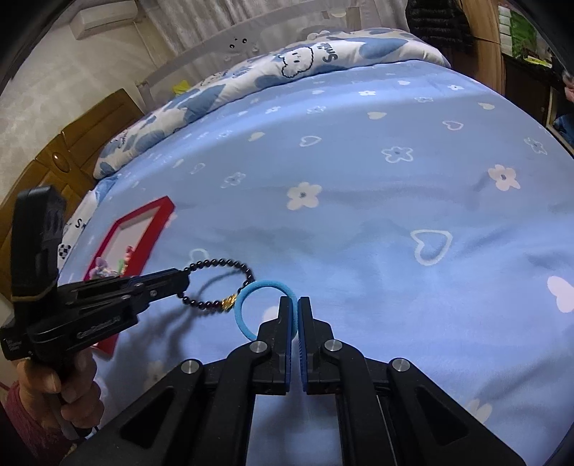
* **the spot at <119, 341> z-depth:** 20.1 cm
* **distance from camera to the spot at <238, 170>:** 34.8 cm
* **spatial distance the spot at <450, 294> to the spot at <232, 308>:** 17.7 cm
